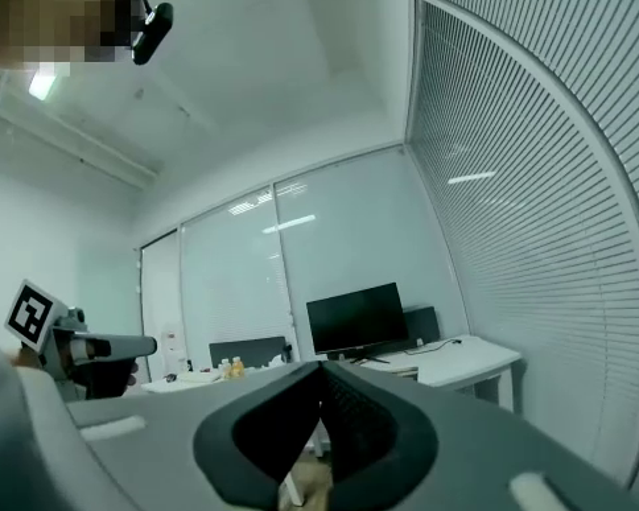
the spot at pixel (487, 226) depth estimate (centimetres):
75
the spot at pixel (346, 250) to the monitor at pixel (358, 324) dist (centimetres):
54
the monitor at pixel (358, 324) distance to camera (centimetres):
115
